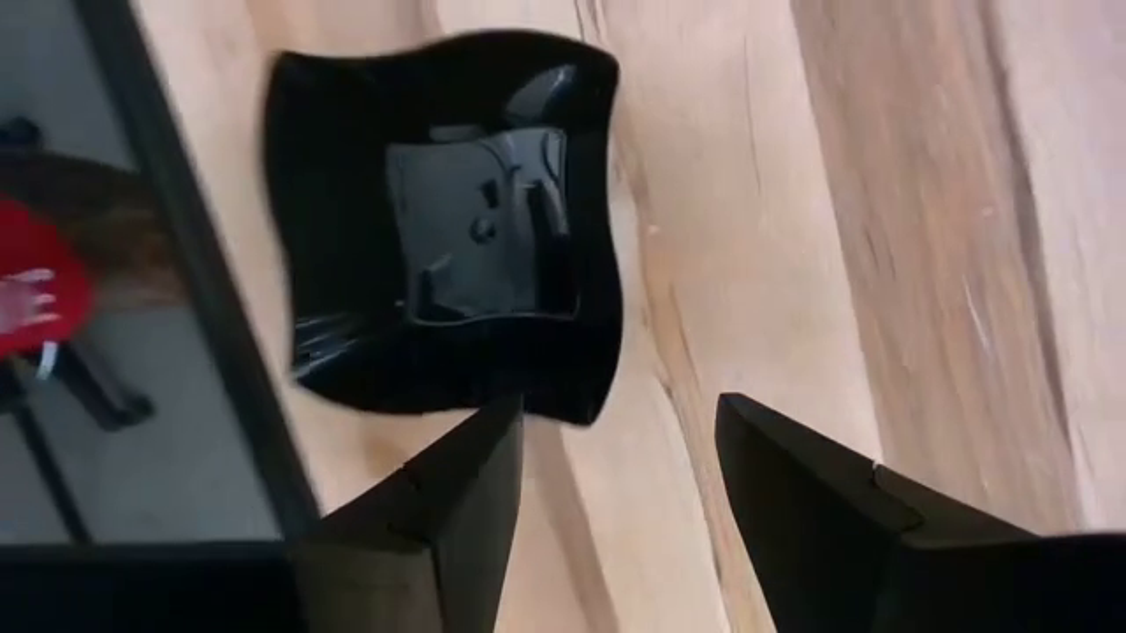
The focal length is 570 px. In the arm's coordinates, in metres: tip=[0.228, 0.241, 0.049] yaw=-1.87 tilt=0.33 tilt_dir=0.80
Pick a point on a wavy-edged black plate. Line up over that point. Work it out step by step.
Wavy-edged black plate: pixel (449, 231)
Where the gripper would land: (670, 342)
Error right in the image ≈ -0.050 m
Error up in the image ≈ 0.032 m
Image right, in the arm's axes = (cos(yaw), sin(yaw)) = (cos(-1.87), sin(-1.87)) = (-0.295, -0.956)
Image up, in the arm's axes = (-sin(yaw), cos(yaw)) = (0.956, -0.295)
Move = error right × image right + error up × image up = -0.050 × (-0.295, -0.956) + 0.032 × (0.956, -0.295) = (0.045, 0.038) m
Target = tip + move = (0.228, 0.241) + (0.045, 0.038) = (0.273, 0.279) m
Distance to move = √(0.045² + 0.038²) = 0.059 m
Lined up to begin with (within 0.02 m)? 0.059 ≥ 0.02, so no
